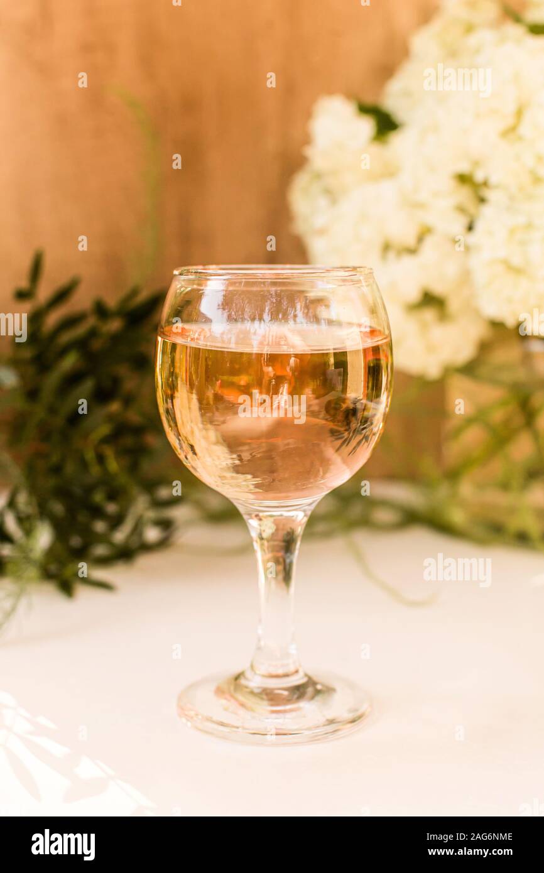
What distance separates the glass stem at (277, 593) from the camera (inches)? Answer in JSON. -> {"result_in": 20.2}
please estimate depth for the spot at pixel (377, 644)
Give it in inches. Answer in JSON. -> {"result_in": 22.3}
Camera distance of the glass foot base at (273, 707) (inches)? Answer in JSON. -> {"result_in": 19.8}
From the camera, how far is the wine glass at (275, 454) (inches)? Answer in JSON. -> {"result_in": 18.4}
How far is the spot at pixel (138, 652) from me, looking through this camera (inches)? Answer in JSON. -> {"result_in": 22.0}
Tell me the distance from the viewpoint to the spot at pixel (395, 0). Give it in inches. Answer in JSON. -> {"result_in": 28.9}
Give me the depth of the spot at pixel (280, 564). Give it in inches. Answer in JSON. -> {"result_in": 20.1}
